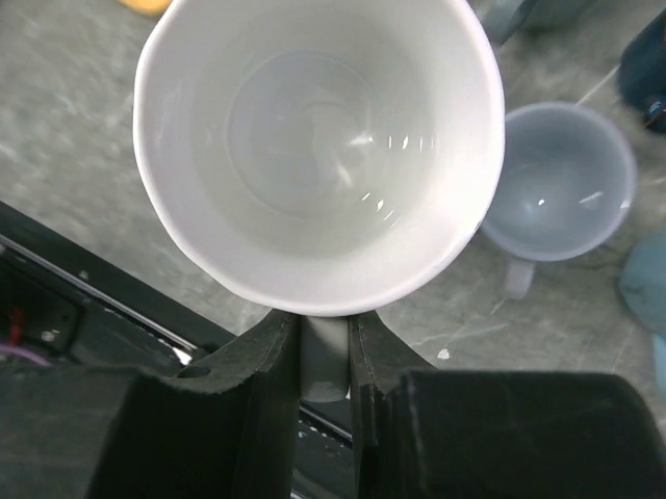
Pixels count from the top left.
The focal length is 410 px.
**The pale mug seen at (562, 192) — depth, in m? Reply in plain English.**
The pale mug seen at (562, 192) has a depth from the camera of 0.290 m.

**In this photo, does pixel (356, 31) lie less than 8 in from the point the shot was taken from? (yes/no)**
yes

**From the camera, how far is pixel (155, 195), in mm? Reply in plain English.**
Pixel (155, 195) appears at a camera distance of 92 mm.

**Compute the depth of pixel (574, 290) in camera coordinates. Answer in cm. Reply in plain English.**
Pixel (574, 290) is at a depth of 30.8 cm.

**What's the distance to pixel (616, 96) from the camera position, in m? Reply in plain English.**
Relative to the camera, pixel (616, 96) sits at a depth of 0.298 m.

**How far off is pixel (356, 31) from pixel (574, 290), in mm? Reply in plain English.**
As the crow flies, pixel (574, 290) to pixel (356, 31) is 279 mm.

